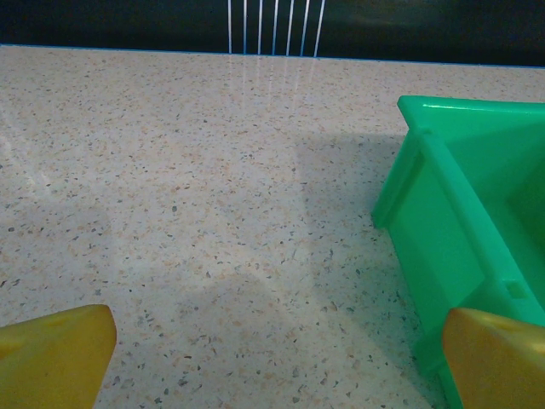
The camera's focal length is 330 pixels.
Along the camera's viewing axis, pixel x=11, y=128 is 0.270 m out.
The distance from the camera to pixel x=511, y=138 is 0.207 m.
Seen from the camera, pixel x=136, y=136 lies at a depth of 0.275 m.
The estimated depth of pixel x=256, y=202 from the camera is 0.235 m.
